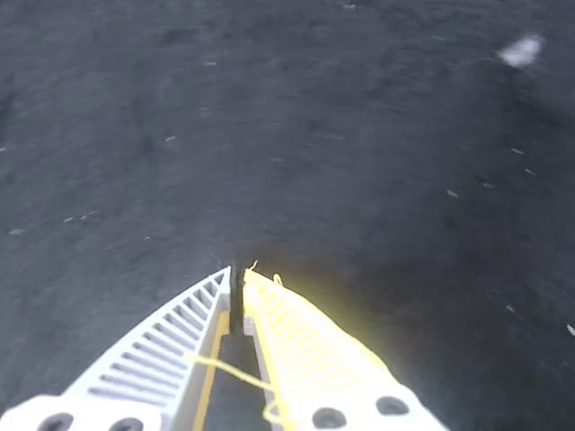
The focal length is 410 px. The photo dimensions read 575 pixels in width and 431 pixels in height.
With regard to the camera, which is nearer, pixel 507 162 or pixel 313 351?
pixel 313 351

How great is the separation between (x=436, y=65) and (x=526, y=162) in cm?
4.5

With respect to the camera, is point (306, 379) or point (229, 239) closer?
point (306, 379)

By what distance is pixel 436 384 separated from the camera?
0.135m

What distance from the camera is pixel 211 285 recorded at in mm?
116

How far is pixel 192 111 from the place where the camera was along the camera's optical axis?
5.66 inches

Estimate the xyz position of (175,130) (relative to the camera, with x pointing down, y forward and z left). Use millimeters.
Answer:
(-28, 144, 36)

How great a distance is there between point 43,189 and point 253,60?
87mm

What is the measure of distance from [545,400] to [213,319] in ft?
0.376

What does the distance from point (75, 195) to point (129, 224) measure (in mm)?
22

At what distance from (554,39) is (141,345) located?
16.3 cm

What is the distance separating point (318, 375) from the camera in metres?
0.083

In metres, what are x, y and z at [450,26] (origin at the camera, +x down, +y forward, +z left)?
(-0.064, 0.144, -0.060)

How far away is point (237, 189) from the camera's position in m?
0.141

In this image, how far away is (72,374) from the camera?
0.459 feet

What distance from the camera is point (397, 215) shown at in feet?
0.457

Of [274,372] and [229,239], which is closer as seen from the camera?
[274,372]

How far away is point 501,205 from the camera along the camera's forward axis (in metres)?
0.139

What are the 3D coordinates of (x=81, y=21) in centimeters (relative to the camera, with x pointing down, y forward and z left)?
(-6.8, 14.8, 7.1)

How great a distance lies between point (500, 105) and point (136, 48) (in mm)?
129

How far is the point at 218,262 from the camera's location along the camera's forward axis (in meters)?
0.140
